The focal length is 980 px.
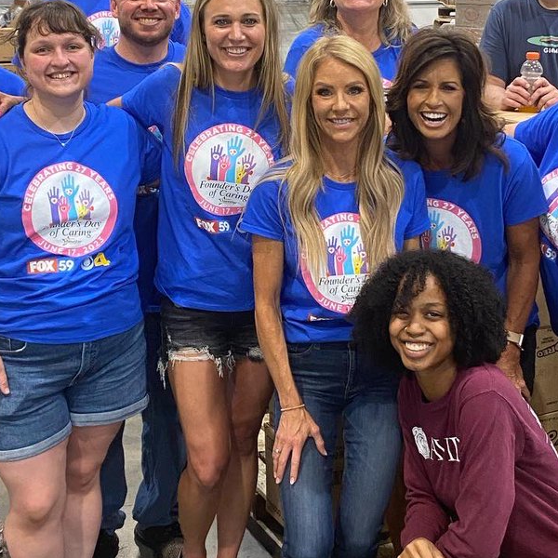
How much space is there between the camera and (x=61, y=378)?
2.39m

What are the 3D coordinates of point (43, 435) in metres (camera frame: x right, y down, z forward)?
(-0.56, 0.37, 2.38)

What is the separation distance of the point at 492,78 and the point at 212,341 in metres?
1.54

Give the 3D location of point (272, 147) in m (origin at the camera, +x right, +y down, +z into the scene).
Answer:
(-0.02, -0.34, 2.49)

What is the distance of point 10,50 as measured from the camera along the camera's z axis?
311 inches

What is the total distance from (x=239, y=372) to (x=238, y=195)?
464 mm

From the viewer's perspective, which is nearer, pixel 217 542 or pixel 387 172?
pixel 387 172

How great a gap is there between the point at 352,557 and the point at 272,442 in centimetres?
58

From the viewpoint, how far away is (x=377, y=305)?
7.32 feet

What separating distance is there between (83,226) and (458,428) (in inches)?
38.6

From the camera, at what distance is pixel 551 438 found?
3163 millimetres

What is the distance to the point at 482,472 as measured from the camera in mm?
2121

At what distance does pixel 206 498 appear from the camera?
106 inches

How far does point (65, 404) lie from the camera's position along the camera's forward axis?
8.04 ft

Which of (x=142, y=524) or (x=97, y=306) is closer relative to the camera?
(x=97, y=306)

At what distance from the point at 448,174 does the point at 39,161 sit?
1.01 m

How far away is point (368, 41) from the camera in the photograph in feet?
10.2

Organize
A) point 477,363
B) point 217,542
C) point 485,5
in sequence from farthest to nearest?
point 485,5 > point 217,542 > point 477,363

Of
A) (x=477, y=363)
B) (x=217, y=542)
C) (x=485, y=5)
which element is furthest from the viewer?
(x=485, y=5)

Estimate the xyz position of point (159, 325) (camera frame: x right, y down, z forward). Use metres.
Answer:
(-0.34, 0.13, 2.85)

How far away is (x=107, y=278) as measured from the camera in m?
2.41

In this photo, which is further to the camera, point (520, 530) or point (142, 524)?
point (142, 524)

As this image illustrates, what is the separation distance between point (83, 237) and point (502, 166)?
1054 mm
